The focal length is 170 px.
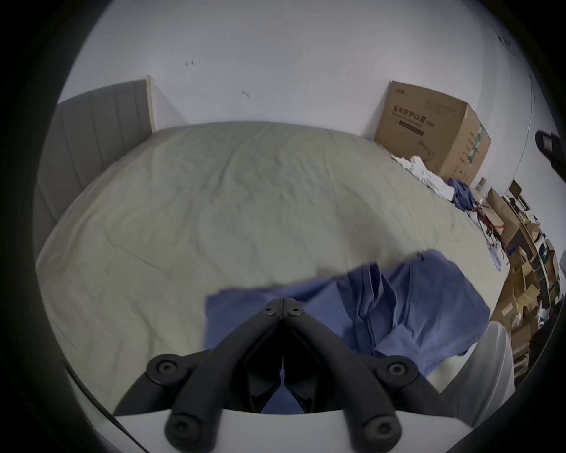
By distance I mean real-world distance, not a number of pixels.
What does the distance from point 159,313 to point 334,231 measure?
0.277 m

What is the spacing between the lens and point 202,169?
36.6cm

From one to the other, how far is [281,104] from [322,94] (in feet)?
0.837

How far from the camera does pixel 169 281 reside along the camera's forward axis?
0.171m

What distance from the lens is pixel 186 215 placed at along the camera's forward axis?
25.4 centimetres

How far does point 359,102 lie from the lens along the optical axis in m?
0.813

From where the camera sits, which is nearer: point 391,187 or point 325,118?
point 391,187

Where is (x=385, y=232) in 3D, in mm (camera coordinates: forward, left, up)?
(287, -198, -10)

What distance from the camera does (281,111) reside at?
0.836 m

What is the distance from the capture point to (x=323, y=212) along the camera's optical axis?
301 millimetres

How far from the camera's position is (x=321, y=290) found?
0.186 meters

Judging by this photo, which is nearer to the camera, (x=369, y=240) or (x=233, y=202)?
(x=369, y=240)

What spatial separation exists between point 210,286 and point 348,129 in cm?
119.1

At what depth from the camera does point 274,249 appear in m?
0.229

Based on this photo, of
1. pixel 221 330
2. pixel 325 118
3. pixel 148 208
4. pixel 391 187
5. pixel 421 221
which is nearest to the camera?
pixel 221 330

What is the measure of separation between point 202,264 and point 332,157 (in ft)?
1.670

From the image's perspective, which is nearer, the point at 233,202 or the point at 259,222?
the point at 259,222

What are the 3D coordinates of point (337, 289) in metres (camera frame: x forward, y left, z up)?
(0.187, -0.066, -0.076)

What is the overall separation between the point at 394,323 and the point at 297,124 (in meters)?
1.036

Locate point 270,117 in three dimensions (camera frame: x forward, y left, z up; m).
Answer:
(0.859, 0.078, 0.649)

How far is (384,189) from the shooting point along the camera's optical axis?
1.378ft

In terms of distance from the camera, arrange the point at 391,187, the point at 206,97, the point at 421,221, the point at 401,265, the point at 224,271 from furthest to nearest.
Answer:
1. the point at 206,97
2. the point at 391,187
3. the point at 421,221
4. the point at 401,265
5. the point at 224,271

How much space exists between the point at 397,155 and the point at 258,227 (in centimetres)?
102.7
